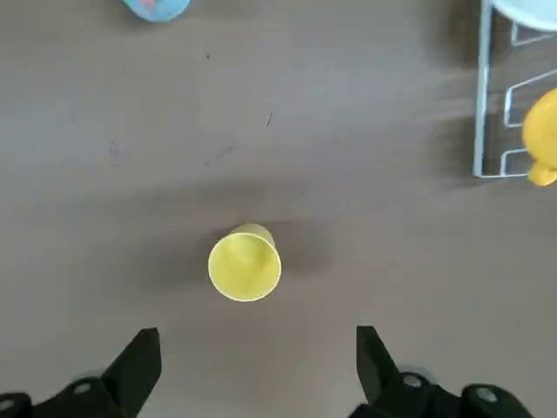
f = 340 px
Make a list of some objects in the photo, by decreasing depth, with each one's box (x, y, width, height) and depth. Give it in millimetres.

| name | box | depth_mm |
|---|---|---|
| yellow cup | [208, 224, 73, 77] | 411 |
| white wire dish rack | [473, 0, 84, 179] | 390 |

